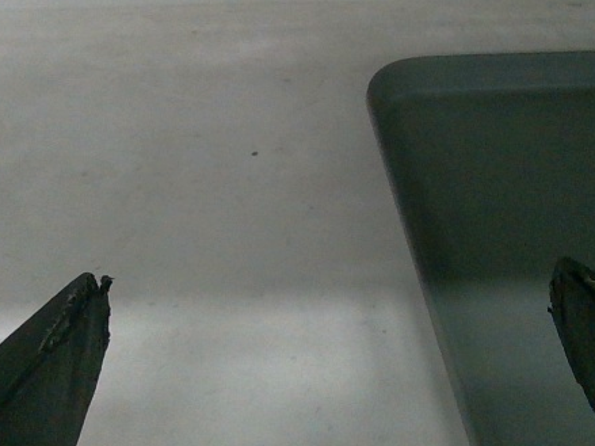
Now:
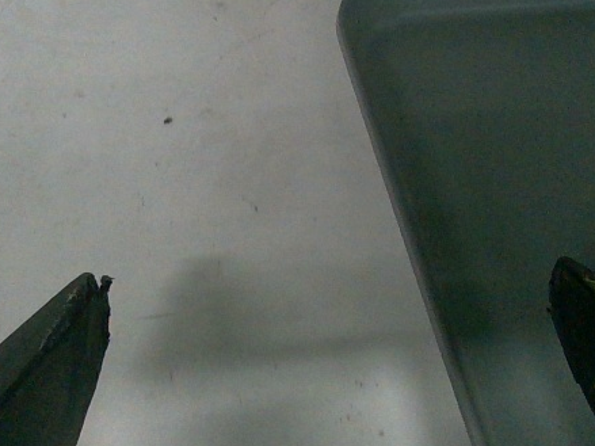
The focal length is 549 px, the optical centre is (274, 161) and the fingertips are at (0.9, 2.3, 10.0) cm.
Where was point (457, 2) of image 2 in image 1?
[451, 84]
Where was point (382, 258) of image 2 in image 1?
[392, 240]
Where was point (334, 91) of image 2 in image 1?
[363, 140]
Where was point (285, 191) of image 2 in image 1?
[330, 199]
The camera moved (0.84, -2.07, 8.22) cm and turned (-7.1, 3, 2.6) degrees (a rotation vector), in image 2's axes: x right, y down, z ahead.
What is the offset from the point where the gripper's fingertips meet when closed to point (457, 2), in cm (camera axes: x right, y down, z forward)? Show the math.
Match in image 1: (451, 84)
Lens distortion: small
Corrected for the turn = (451, 84) rotated by (7.1, -3, -2.6) degrees = (419, 7)
Shift in x = 419 − 457 = -38 px
Pixels from centre = 419 − 274 = 145 px
Depth = (focal length × move right − pixels from centre × move ahead) ÷ shift = (549 × 0.84 − 145 × 8.22) ÷ (-38) = (461.16 − 1191.9) ÷ (-38) = -730.74 ÷ (-38) = 19.2 cm
Right of the camera = (x − centre x) × depth ÷ focal length = (457 − 274) × 19.2 ÷ 549 = 6.4 cm
Down from the camera = (y − centre y) × depth ÷ focal length = (2 − 161) × 19.2 ÷ 549 = -5.6 cm
Offset = (right, down, depth) − fingertips = (6.4, -5.6, 19.2) − (0.9, 2.3, 10.0) = (5.5, -7.9, 9.2) cm
Between the fingers? no
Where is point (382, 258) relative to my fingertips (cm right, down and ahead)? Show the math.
Match in image 1: (392, 240)
Lens distortion: small
Corrected for the turn = (392, 240) rotated by (7.1, -3, -2.6) degrees = (363, 166)
Shift in y = 166 − 258 = -92 px
Pixels from centre = 166 − 161 = 5 px
Depth = (focal length × move down − pixels from centre × move ahead) ÷ shift = (549 × (-2.07) − 5 × 8.22) ÷ (-92) = (-1136.43 − 41.1) ÷ (-92) = -1177.53 ÷ (-92) = 12.8 cm
Right of the camera = (x − centre x) × depth ÷ focal length = (382 − 274) × 12.8 ÷ 549 = 2.5 cm
Down from the camera = (y − centre y) × depth ÷ focal length = (258 − 161) × 12.8 ÷ 549 = 2.3 cm
Offset = (right, down, depth) − fingertips = (2.5, 2.3, 12.8) − (0.9, 2.3, 10.0) = (1.6, 0.0, 2.8) cm
Between the fingers? no
